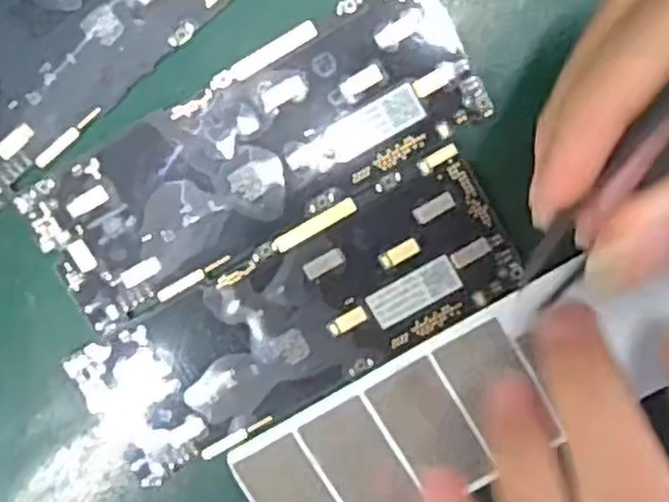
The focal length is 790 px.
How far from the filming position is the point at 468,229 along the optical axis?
0.700ft

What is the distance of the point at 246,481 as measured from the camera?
0.232 m

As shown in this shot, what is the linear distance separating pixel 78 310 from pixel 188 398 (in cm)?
3.9

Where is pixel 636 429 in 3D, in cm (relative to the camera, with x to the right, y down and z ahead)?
(6.5, 3.9, 17.1)

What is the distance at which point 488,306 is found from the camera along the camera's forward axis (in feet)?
0.713

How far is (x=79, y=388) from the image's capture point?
8.96 inches

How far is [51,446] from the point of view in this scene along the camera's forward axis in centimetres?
23.3

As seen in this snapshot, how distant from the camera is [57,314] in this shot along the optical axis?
0.735 ft

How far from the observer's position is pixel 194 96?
211 millimetres

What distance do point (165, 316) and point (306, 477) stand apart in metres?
0.062

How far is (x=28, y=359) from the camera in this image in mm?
228

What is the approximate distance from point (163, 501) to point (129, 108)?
4.44 inches

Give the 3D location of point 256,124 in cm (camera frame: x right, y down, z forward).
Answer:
(-2.1, -3.4, 21.2)

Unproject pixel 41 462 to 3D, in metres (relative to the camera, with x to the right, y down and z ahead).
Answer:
(-0.085, 0.061, 0.234)

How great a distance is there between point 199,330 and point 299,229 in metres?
0.040

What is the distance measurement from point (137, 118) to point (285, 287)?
6.1 centimetres

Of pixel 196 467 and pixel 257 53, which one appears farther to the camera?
pixel 196 467

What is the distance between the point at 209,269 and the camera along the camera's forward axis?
0.221m

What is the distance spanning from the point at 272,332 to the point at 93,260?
53 millimetres
